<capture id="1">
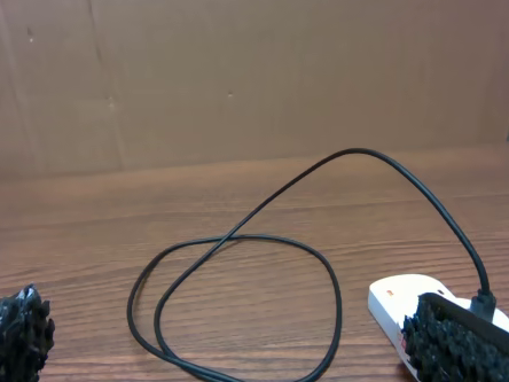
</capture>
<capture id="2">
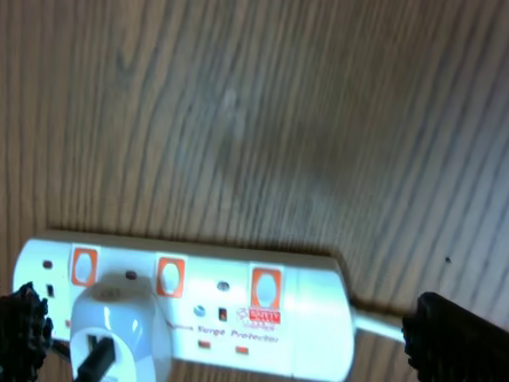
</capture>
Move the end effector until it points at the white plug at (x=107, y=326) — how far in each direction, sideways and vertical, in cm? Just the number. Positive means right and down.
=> -6.3, +7.2
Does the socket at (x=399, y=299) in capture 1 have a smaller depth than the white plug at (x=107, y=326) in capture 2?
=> No
